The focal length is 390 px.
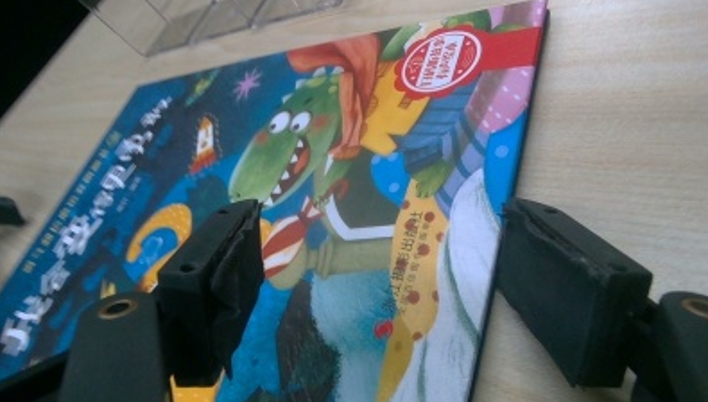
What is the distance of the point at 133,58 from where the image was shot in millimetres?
375

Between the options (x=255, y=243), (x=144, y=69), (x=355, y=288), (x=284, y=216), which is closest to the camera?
(x=255, y=243)

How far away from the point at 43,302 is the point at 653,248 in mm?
281

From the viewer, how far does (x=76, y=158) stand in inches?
12.34

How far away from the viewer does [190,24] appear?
32.8cm

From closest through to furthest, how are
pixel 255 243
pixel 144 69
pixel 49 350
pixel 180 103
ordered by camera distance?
pixel 255 243
pixel 49 350
pixel 180 103
pixel 144 69

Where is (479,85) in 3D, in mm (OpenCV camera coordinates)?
(47, -43, 147)

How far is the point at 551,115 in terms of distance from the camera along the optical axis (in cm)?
12.8

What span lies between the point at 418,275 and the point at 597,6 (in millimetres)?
117

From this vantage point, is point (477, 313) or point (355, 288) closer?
point (477, 313)

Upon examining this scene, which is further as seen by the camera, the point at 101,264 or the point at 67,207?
the point at 67,207

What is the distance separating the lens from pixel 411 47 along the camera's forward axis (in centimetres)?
17.7

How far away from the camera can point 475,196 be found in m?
0.12

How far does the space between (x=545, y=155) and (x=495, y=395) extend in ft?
0.23

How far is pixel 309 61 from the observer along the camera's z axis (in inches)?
8.35

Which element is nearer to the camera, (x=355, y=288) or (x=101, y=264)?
(x=355, y=288)

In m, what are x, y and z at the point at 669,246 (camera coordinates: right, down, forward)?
(0.076, 0.011, 0.095)

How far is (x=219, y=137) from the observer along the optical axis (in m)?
0.22

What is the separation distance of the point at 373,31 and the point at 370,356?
15.7 centimetres

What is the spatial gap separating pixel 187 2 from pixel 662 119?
377 mm

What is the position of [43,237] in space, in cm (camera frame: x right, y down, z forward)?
(-21.0, 2.5, 25.8)

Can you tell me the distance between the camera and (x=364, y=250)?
5.32 inches

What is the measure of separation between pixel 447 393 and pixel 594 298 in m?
0.05
